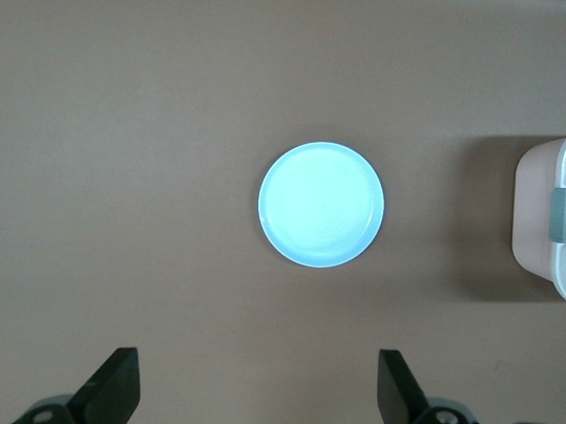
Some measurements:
[request] Distance from camera to point (213, 417): does it exceed 0.3 m?
[reply] yep
[request] Distance from camera to point (526, 172): does it exceed 0.3 m?
[reply] yep
[request] Distance from camera to point (229, 355): does it exceed 1.5 m?
[reply] nope
[request] Distance from camera to point (261, 232): does it exceed 0.5 m?
[reply] yep
[request] Distance from camera to point (438, 309): does it exceed 0.4 m?
[reply] yep
[request] Distance from camera to point (3, 26): does it exceed 1 m?
[reply] nope
[request] camera to point (487, 146) distance pls
(Unit: meters) Just the number.
[reply] 0.620
